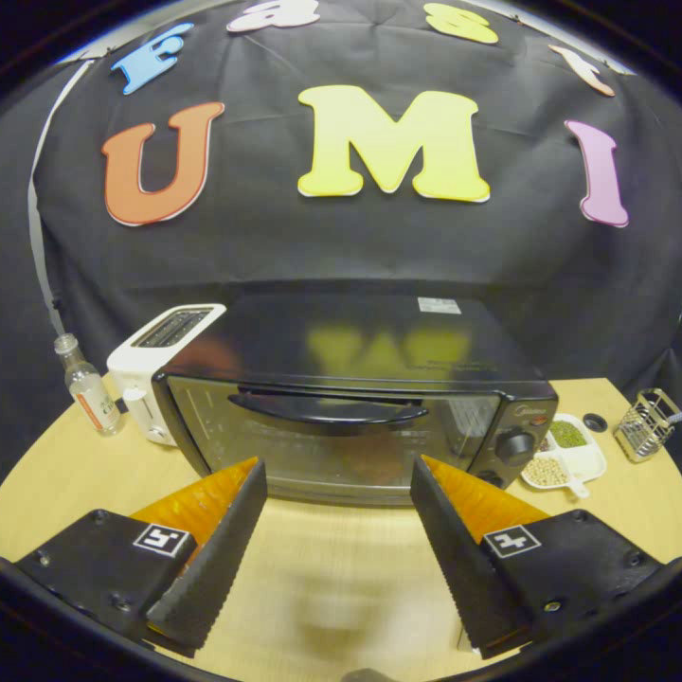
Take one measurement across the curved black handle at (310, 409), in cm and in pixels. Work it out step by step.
Real span ≈ 13.3 cm
Edges: (239, 405), (423, 416)
Apparent span = sqrt((423 - 239)^2 + (416 - 405)^2) = 184 px
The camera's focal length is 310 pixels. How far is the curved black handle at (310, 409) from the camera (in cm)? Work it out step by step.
Depth = focal length * real span / apparent span = 310 * 13.3 / 184 = 22.4 cm
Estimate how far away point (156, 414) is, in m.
0.343
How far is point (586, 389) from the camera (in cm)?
47.3
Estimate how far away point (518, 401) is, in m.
0.194
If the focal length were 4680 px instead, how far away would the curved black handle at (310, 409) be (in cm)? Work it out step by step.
Depth = focal length * real span / apparent span = 4680 * 13.3 / 184 = 338.3 cm
